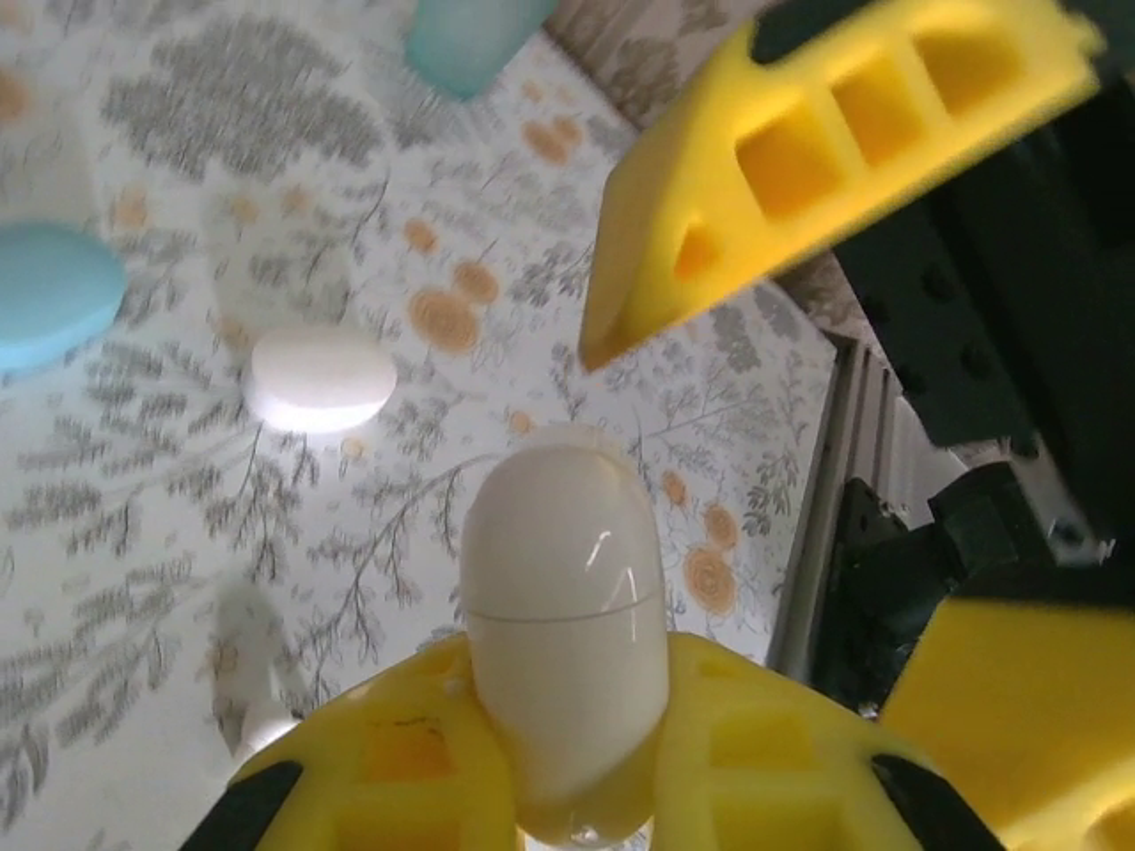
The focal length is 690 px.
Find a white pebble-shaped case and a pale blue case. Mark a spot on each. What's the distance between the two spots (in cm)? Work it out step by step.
White pebble-shaped case: at (321, 378), depth: about 26.8 cm
Pale blue case: at (54, 293), depth: about 22.1 cm
Offset across the image: about 7.4 cm
Depth offset = 26.8 - 22.1 = 4.7 cm
Distance = sqrt(offset across the image^2 + depth offset^2) = sqrt(7.4^2 + 4.7^2) = 8.8 cm
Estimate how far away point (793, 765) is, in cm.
6.6
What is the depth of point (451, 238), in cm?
39.2
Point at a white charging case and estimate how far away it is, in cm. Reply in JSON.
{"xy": [564, 619], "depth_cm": 6.4}
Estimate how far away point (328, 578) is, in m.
0.258
